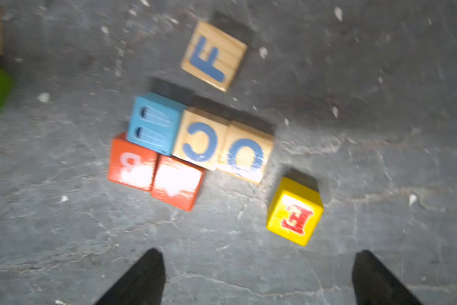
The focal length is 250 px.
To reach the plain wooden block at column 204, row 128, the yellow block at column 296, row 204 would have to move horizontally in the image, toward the left.
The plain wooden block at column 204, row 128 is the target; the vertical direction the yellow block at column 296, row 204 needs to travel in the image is up.
